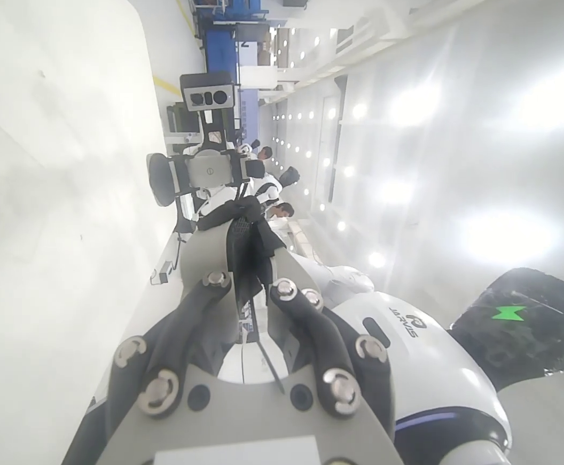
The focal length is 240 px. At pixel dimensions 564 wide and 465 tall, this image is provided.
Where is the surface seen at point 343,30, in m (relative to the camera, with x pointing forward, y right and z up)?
(5.006, 1.222, 4.184)

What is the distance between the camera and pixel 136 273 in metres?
0.488

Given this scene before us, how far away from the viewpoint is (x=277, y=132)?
22.041 feet

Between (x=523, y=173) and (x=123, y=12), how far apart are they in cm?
451.7

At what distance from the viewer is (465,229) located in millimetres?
4001

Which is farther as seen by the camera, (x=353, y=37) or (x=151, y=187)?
(x=353, y=37)

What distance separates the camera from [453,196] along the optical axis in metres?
4.098

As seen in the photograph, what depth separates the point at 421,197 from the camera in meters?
4.531

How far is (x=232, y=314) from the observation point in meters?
0.093

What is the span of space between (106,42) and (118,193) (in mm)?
280

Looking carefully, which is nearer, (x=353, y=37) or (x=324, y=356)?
(x=324, y=356)

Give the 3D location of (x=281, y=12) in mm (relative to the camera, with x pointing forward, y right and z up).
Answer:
(4218, -34, 3961)

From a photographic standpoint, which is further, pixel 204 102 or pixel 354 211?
pixel 354 211

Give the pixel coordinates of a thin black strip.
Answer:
(274,371)

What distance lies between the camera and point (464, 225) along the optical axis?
400.6 cm

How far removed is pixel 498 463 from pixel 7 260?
0.659 meters

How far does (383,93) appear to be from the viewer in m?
4.991

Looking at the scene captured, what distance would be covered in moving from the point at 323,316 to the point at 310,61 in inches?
277.99

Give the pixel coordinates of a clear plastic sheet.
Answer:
[17, 124]
